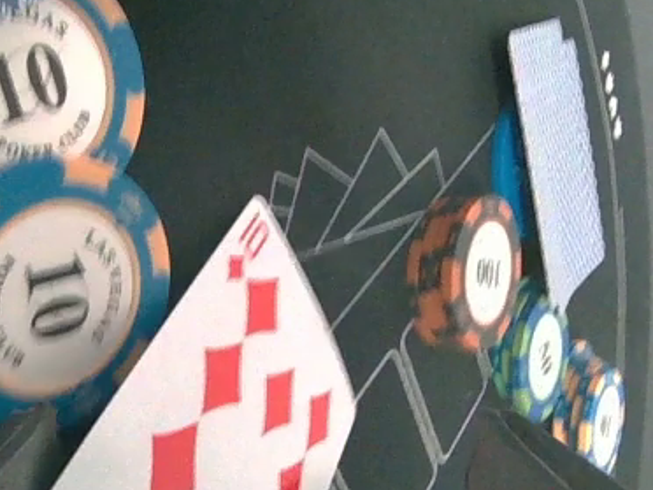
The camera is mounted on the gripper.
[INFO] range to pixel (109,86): 10 cm
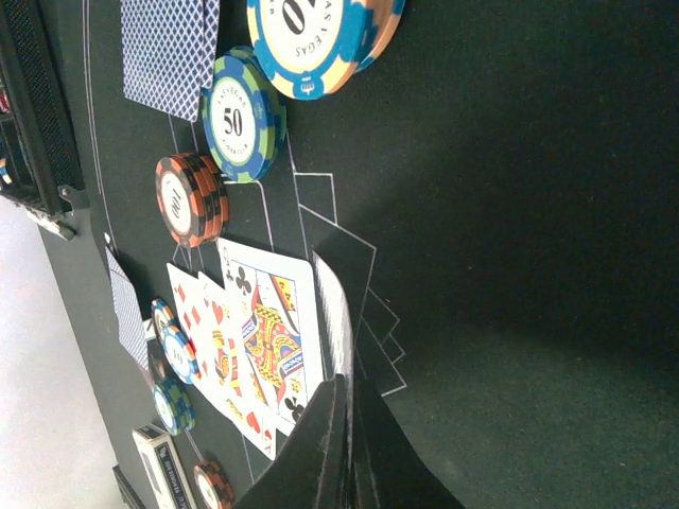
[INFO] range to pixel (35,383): 69 cm
